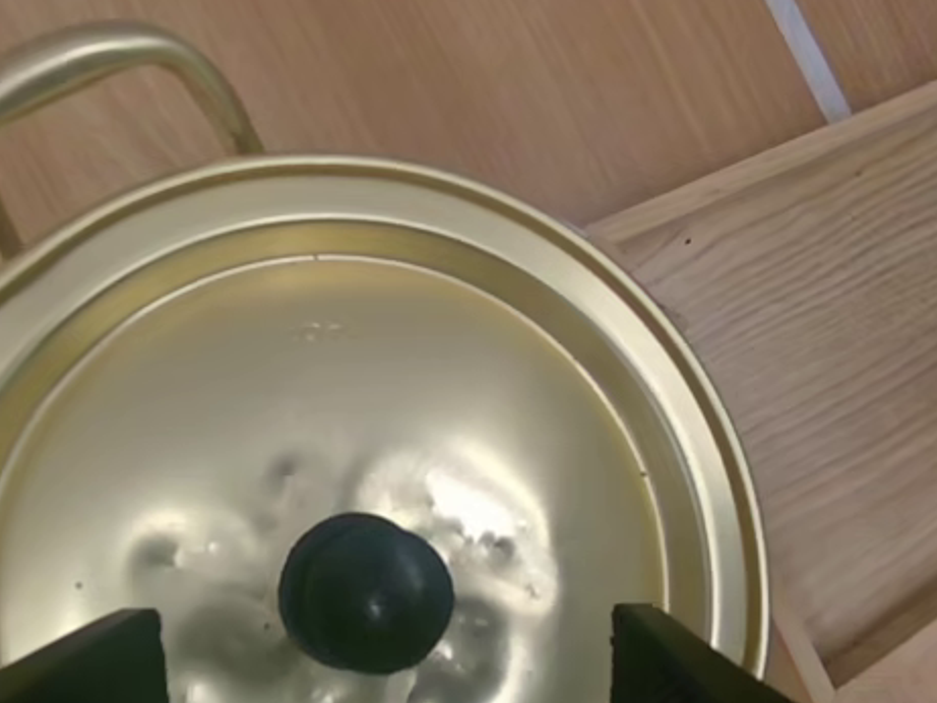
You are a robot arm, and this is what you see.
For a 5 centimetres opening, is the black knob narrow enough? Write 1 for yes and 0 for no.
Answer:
1
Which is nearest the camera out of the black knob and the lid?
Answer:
The nearer one is the black knob.
